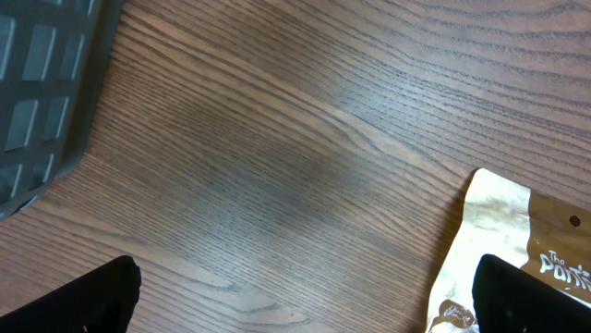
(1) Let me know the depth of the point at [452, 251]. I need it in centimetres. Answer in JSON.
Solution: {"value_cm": 8.5}
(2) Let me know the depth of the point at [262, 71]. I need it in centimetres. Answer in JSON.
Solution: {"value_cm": 20.6}
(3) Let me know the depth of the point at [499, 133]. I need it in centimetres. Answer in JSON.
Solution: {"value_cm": 21.0}
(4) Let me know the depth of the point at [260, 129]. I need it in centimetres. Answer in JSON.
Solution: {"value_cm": 21.5}
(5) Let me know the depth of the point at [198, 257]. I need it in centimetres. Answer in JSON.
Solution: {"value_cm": 24.1}
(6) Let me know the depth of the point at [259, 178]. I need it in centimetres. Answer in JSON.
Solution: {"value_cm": 22.3}
